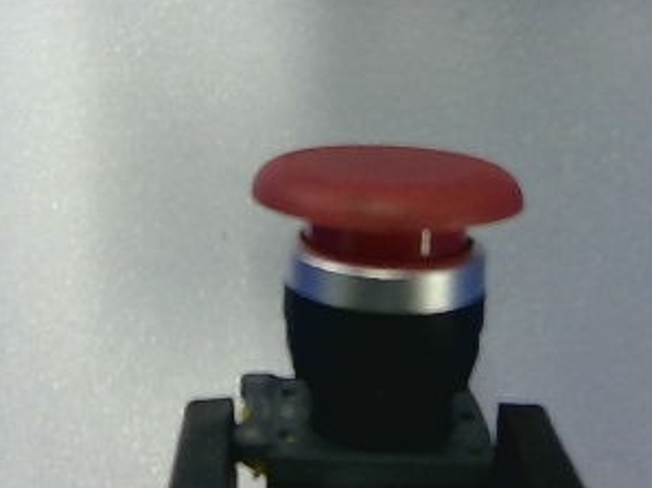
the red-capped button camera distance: 5 in.
